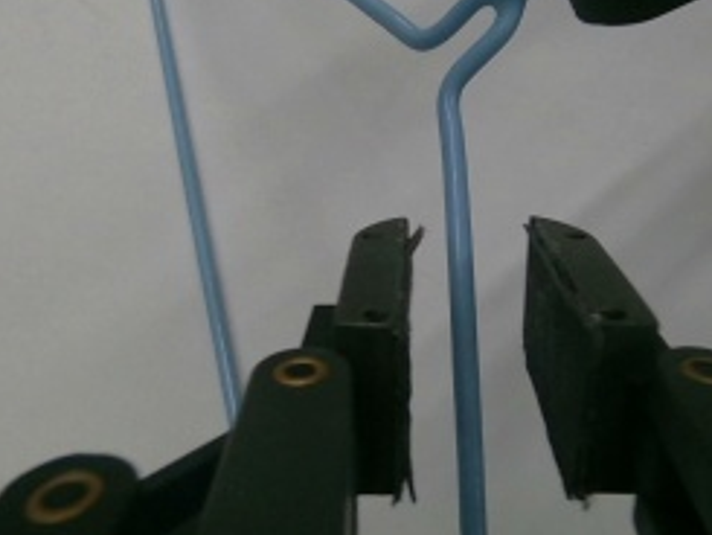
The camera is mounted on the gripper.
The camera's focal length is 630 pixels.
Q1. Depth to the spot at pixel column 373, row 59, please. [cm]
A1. 21.1 centimeters

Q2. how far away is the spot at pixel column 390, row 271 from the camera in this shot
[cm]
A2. 9.0 centimeters

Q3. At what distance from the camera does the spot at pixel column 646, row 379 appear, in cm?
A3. 7.3 centimeters

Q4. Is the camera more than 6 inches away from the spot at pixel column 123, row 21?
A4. yes

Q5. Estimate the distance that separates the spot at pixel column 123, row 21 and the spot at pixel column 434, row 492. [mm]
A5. 194 millimeters

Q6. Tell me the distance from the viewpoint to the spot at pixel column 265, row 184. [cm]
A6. 19.7 centimeters

